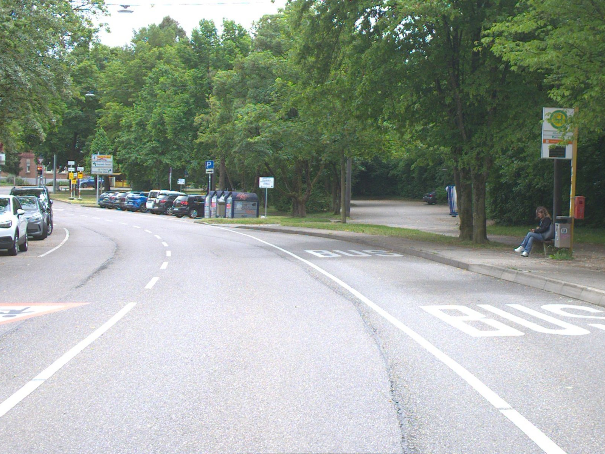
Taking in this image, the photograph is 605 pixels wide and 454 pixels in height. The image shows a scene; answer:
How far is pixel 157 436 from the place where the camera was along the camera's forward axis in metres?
8.32

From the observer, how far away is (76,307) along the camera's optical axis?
17532 millimetres

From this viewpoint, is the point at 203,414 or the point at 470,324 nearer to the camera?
the point at 203,414

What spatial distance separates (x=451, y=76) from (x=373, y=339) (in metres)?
27.9

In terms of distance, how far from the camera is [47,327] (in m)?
14.9

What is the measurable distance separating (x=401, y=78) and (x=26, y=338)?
2825 cm

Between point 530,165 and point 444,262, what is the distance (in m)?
29.0

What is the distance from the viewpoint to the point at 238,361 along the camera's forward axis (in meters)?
11.7

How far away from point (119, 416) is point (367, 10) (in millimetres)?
29482

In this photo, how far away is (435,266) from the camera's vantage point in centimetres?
2656

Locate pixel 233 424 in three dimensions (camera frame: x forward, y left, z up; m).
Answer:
(8.71, 0.46, -1.32)

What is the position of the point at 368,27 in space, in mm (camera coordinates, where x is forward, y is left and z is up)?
(39280, -1989, 6023)

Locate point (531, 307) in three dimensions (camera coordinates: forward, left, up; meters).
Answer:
(17.43, -3.09, -1.07)

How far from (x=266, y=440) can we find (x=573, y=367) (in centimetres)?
419

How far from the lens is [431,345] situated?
1311cm

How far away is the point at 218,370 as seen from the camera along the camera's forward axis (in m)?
11.2

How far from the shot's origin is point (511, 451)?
25.8 ft

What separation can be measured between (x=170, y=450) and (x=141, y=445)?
0.64 ft

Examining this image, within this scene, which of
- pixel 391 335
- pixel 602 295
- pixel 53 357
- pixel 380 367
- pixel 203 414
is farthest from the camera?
pixel 602 295

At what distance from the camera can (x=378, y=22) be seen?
3900cm

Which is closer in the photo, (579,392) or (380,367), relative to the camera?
(579,392)

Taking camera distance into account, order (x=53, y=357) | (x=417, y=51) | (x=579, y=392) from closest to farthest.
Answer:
(x=579, y=392)
(x=53, y=357)
(x=417, y=51)

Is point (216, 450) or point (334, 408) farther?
point (334, 408)
